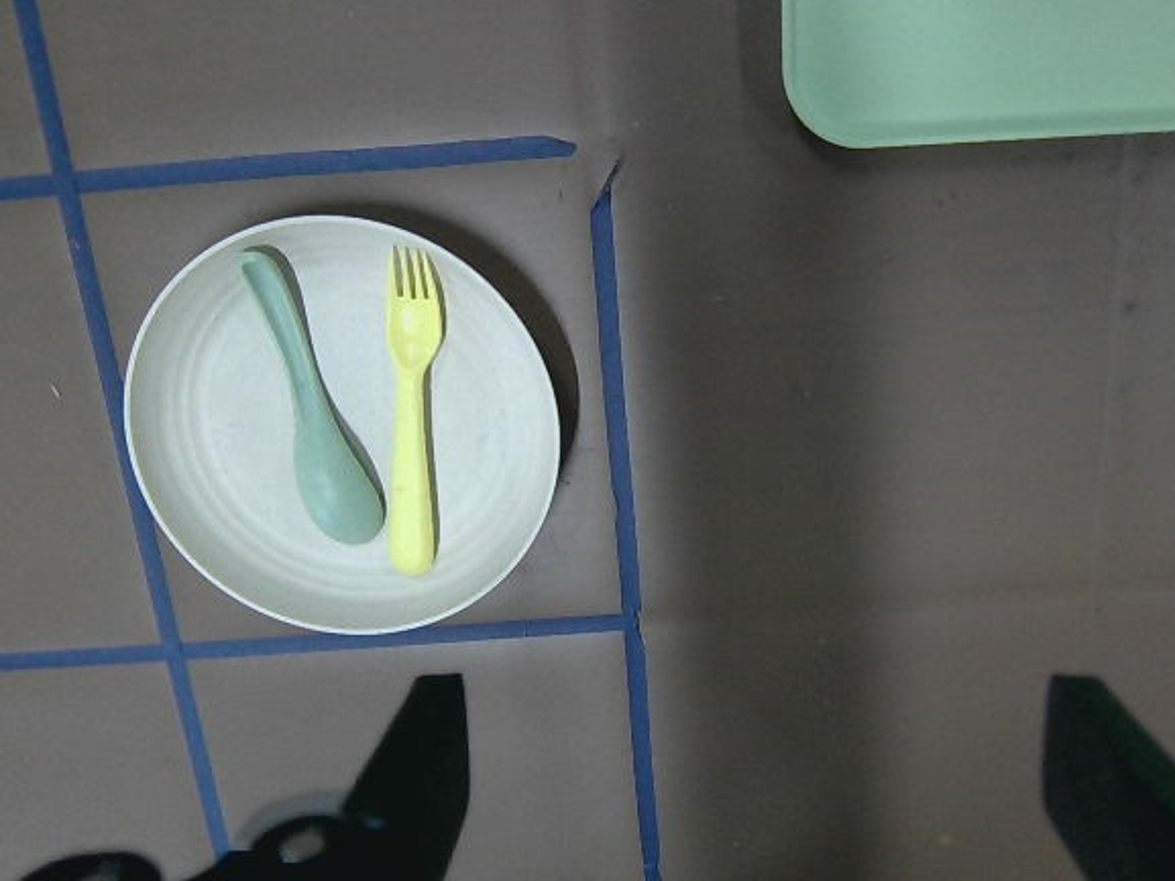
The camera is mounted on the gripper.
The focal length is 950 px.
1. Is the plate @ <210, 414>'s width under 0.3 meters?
yes
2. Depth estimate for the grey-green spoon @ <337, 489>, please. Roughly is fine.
The depth is 46 centimeters.
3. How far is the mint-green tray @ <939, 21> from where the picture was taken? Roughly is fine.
Maybe 41 centimeters.
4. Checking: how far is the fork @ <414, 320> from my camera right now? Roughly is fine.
Around 44 centimeters.
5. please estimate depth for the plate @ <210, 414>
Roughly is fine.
Looks like 46 centimeters.
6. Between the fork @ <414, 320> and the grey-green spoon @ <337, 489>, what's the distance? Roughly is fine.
I'd say 9 centimeters.
